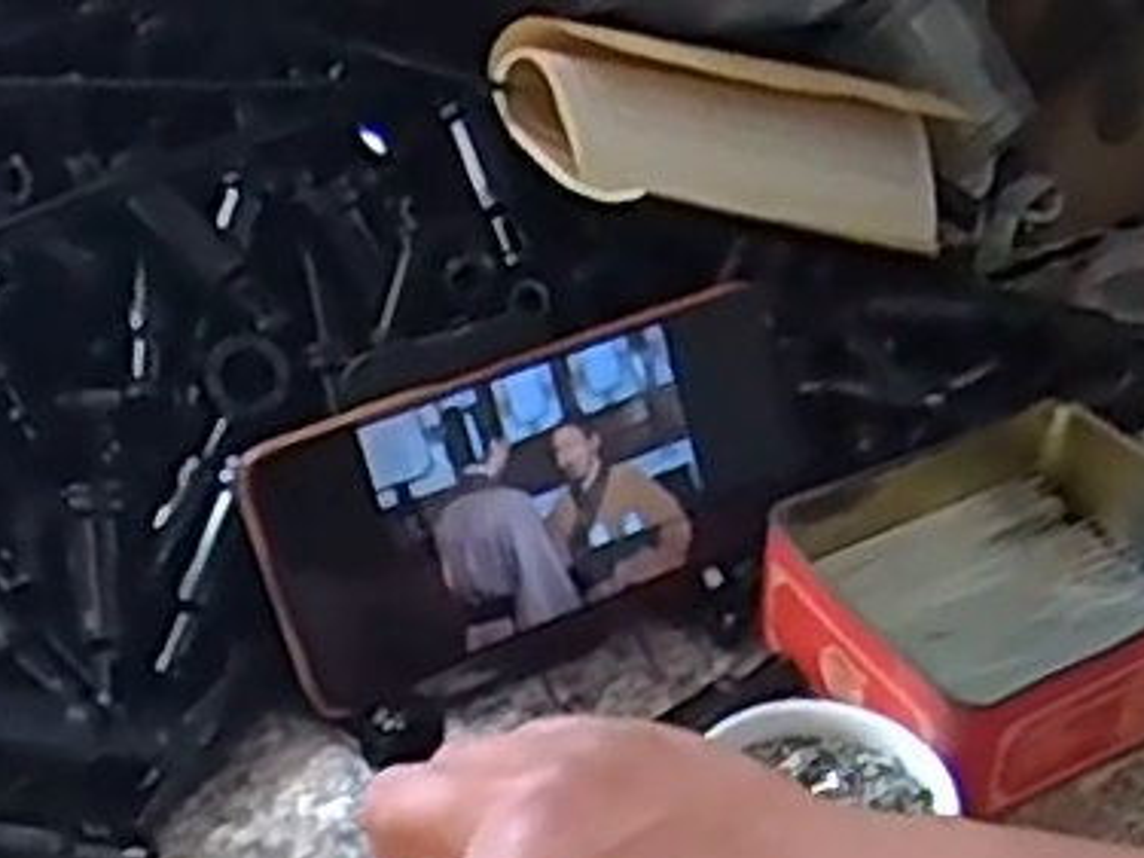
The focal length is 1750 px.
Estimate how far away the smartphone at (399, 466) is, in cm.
49.8
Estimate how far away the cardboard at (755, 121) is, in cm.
63.3
